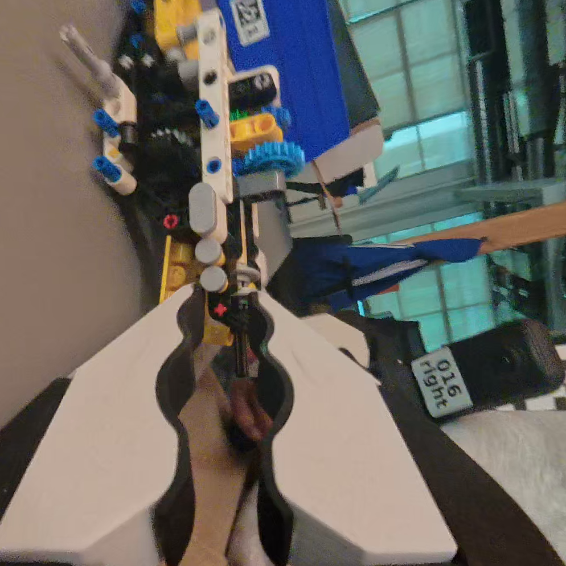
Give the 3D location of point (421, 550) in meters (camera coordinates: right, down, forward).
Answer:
(0.019, 0.038, 0.063)

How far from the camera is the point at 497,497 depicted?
7.3 cm

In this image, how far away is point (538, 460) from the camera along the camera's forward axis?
31.3 centimetres

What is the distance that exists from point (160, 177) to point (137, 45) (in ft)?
0.191

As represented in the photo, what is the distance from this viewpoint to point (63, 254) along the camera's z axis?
12.2 cm

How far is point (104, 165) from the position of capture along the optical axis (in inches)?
5.89

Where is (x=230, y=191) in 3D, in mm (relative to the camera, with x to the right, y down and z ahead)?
(-19, -29, 153)

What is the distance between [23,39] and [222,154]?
2.50 inches

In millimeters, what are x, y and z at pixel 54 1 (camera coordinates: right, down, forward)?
(-76, -90, 154)

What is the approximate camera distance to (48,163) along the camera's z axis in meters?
0.126

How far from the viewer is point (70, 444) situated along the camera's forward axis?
0.240 feet

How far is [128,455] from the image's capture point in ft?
0.238

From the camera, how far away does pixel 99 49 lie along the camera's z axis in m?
0.182

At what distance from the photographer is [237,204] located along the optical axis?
16.4 cm
